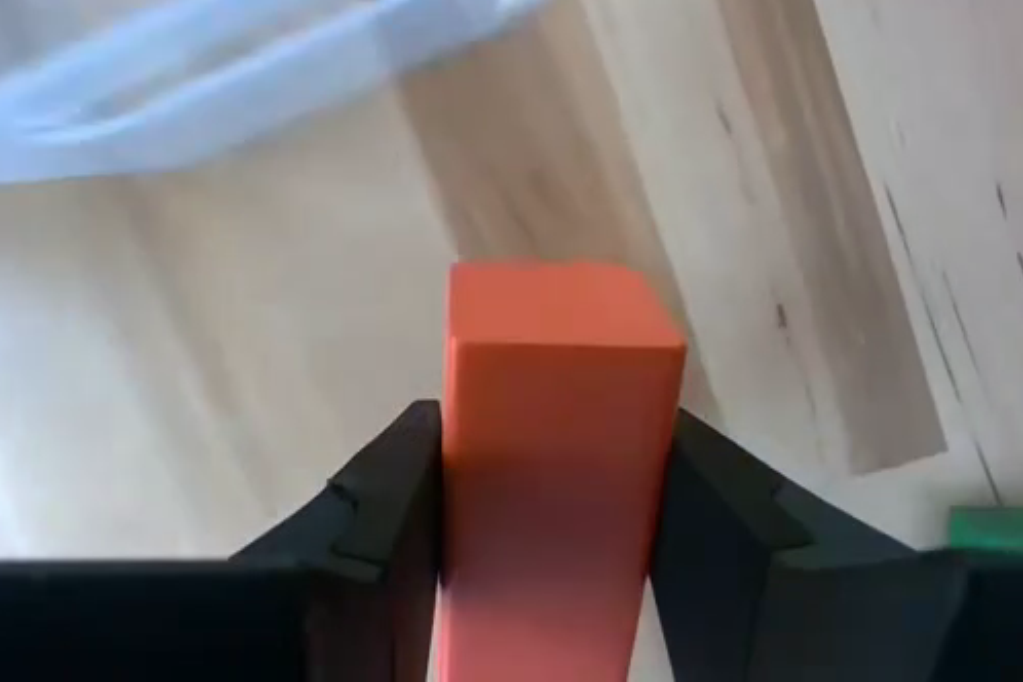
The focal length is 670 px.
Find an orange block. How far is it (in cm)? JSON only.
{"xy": [563, 333], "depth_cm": 8.2}
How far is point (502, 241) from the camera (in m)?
0.15
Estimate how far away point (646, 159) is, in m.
0.15
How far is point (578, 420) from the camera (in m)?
0.08
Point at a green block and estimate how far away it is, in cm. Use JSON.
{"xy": [997, 528], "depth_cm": 14.2}
